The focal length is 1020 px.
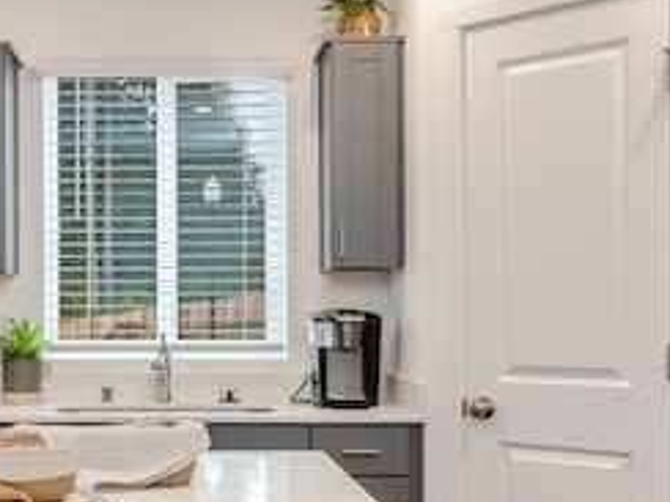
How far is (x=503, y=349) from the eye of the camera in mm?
3329

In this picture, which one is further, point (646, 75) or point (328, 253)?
point (328, 253)

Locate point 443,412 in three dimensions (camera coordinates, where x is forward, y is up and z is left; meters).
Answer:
(3.43, -0.53, -0.34)

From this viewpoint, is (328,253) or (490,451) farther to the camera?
(328,253)

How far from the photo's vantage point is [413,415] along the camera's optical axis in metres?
3.52

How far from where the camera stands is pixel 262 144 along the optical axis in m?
4.27

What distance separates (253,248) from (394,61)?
933 mm

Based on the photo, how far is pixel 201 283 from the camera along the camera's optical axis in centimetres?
421

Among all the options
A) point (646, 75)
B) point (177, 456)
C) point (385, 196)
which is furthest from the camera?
point (385, 196)

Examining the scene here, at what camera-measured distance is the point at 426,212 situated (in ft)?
11.6

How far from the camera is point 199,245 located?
4.22 meters

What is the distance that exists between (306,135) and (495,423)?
59.5 inches

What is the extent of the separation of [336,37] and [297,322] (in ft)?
3.68

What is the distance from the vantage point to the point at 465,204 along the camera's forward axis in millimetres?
3423

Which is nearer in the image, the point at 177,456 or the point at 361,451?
the point at 177,456

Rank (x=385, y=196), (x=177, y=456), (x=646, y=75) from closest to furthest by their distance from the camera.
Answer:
1. (x=177, y=456)
2. (x=646, y=75)
3. (x=385, y=196)

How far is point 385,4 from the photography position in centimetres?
424

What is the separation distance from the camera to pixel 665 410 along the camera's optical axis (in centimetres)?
302

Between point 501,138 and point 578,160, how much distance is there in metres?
0.26

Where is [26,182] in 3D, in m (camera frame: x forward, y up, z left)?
(4.09, 0.29, 1.26)

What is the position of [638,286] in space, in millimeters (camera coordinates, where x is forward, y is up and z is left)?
(3101, -108, -838)

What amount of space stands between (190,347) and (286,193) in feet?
2.44

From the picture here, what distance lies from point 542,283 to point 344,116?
101cm
